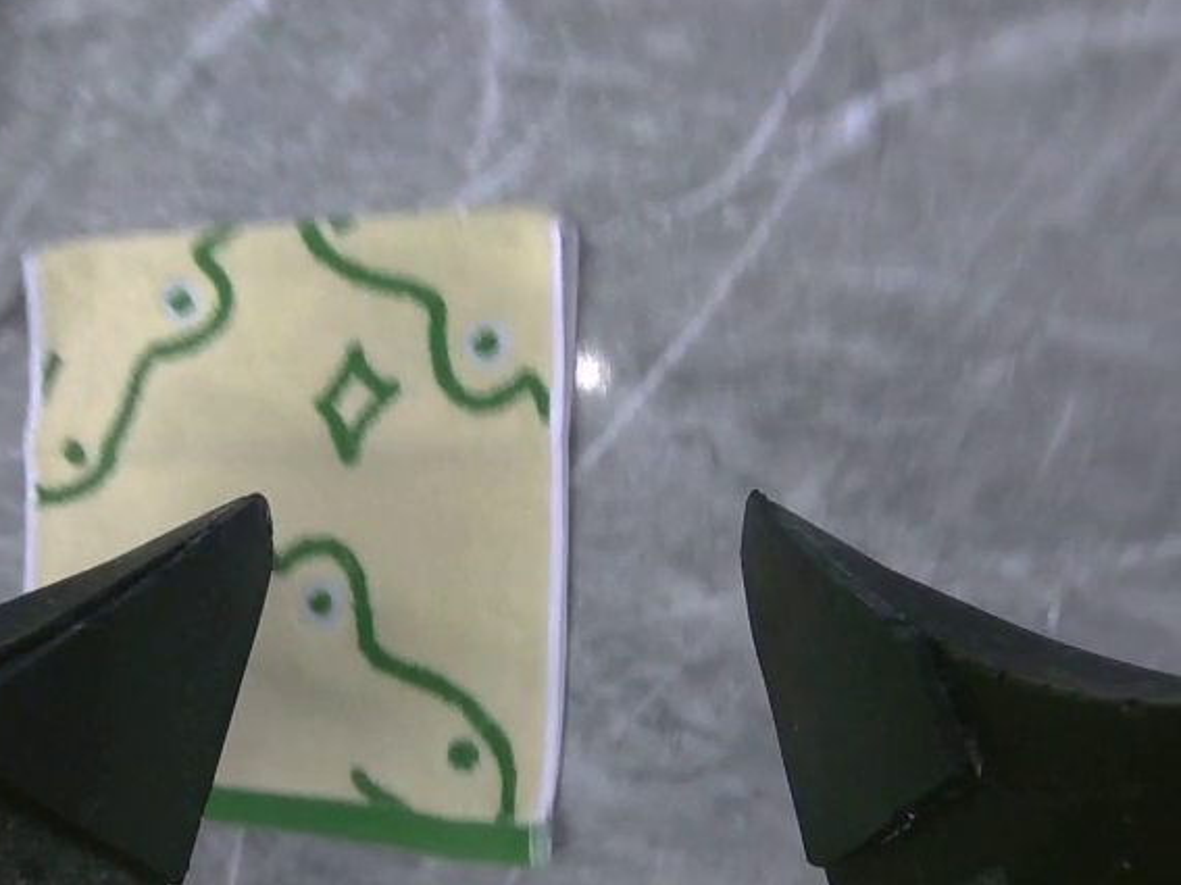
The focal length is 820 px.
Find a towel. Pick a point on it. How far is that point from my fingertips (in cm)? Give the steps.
Where the fingertips would meet: pixel (500, 518), depth ≈ 14.9 cm
Towel: pixel (369, 369), depth ≈ 33.4 cm
Forward = object depth - fingertip depth = 33.4 - 14.9 = 18.5 cm
Right of the fingertips ≈ -6.0 cm
Down from the fingertips ≈ -3.8 cm
Total distance = √(forward² + right² + down²) = √(18.5² + (-6.0)² + (-3.8)²) = 19.8 cm
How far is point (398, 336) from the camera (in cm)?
33.3
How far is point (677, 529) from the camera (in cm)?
30.1
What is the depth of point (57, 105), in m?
0.39
